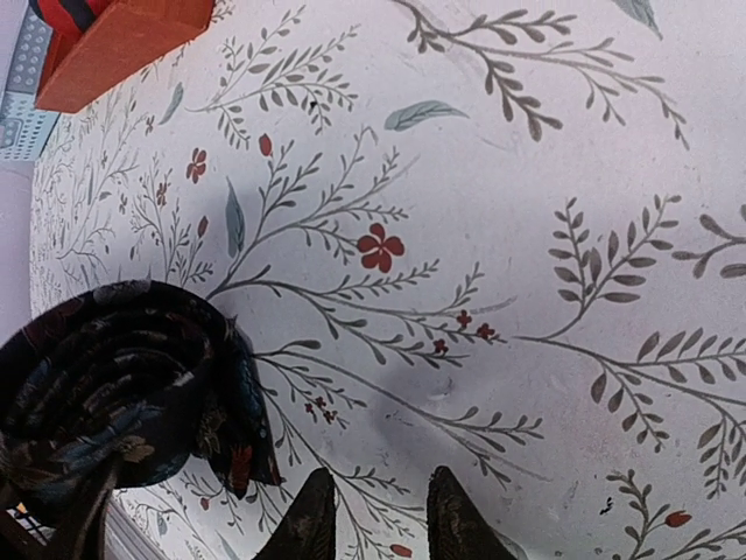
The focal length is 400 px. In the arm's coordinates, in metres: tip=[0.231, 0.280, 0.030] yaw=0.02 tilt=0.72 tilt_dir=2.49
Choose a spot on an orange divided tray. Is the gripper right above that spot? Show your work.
Orange divided tray: at (135, 32)
Where the gripper would land: (414, 455)
Offset right in the image ≈ -0.133 m
Offset up in the image ≈ 0.180 m
Image right, in the arm's axes = (cos(yaw), sin(yaw)) = (cos(0.02), sin(0.02)) = (1.000, 0.020)
Image up, in the arm's axes = (-sin(yaw), cos(yaw)) = (-0.020, 1.000)
Move = offset right × image right + offset up × image up = -0.133 × (1.000, 0.020) + 0.180 × (-0.020, 1.000) = (-0.137, 0.177) m
New position = tip + move = (0.231, 0.280) + (-0.137, 0.177) = (0.094, 0.457) m
Length of the move = √((-0.137)² + 0.177²) = 0.224 m
Lined up (within 0.02 m)? 0.224 ≥ 0.02, so no
